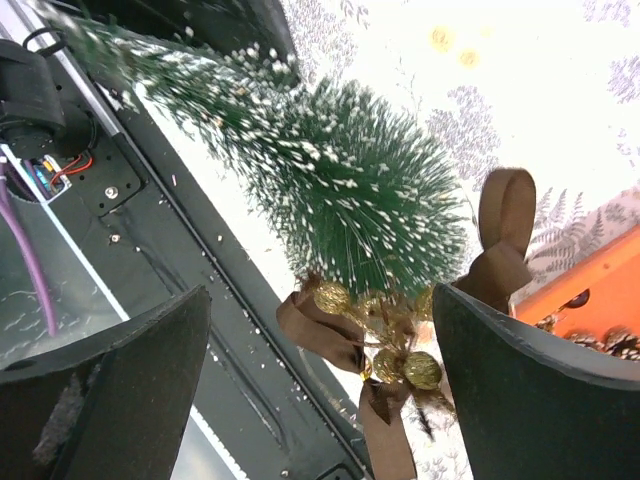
Give me the depth of the spot at pixel (39,281).

roughly 47.0 centimetres

How far does the camera sit from the spot at pixel (493,229)?

roughly 16.0 centimetres

From the camera's point of view, is the spot at pixel (136,270) or the spot at pixel (276,91) farther away?

the spot at pixel (136,270)

What distance is the spot at pixel (607,209) from the camera at?

roughly 46.9 centimetres

What distance separates the spot at pixel (600,107) from the camera?

roughly 46.4 centimetres

